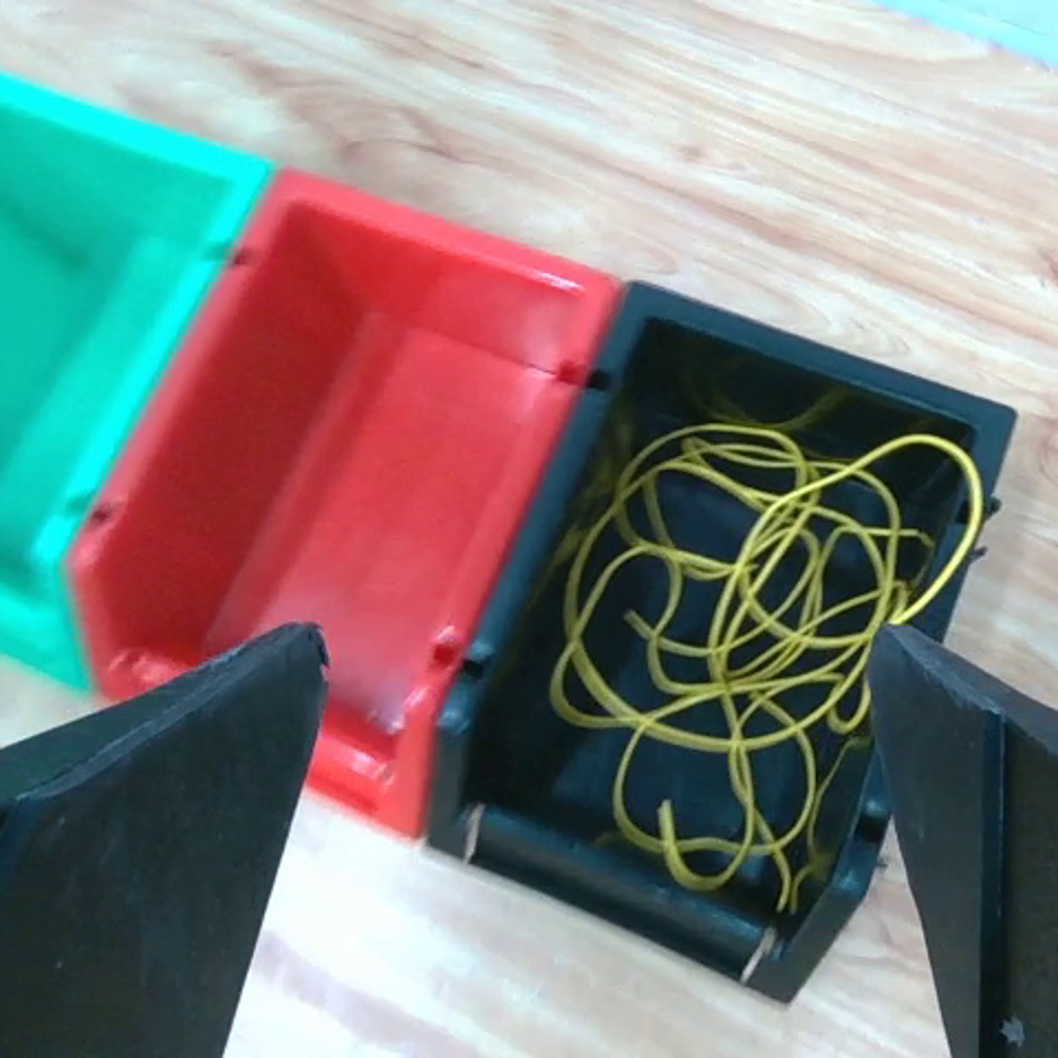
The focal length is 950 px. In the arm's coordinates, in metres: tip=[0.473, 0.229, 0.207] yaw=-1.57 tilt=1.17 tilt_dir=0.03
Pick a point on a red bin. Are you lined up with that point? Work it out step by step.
Red bin: at (318, 494)
Where the gripper would land if lowered vertically: (646, 742)
Error right in the picture ≈ -0.123 m
Error up in the picture ≈ 0.090 m
Picture right, in the arm's axes = (cos(yaw), sin(yaw)) = (cos(-1.57), sin(-1.57)) = (0.001, -1.000)
Picture up, in the arm's axes = (-sin(yaw), cos(yaw)) = (1.000, 0.001)
Move = error right × picture right + error up × picture up = -0.123 × (0.001, -1.000) + 0.090 × (1.000, 0.001) = (0.090, 0.123) m
Goal = tip + move = (0.473, 0.229) + (0.090, 0.123) = (0.563, 0.352) m
Distance to move = √(0.090² + 0.123²) = 0.152 m
Lined up (within 0.02 m)? 0.152 ≥ 0.02, so no
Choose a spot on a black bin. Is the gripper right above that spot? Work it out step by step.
Black bin: at (695, 364)
Where the gripper would land if lowered vertically: (646, 742)
Error right in the picture ≈ 0.018 m
Error up in the picture ≈ 0.113 m
Picture right, in the arm's axes = (cos(yaw), sin(yaw)) = (cos(-1.57), sin(-1.57)) = (0.001, -1.000)
Picture up, in the arm's axes = (-sin(yaw), cos(yaw)) = (1.000, 0.001)
Move = error right × picture right + error up × picture up = 0.018 × (0.001, -1.000) + 0.113 × (1.000, 0.001) = (0.113, -0.018) m
Goal = tip + move = (0.473, 0.229) + (0.113, -0.018) = (0.586, 0.211) m
Distance to move = √(0.113² + (-0.018)²) = 0.114 m
Lined up (within 0.02 m)? 0.114 ≥ 0.02, so no
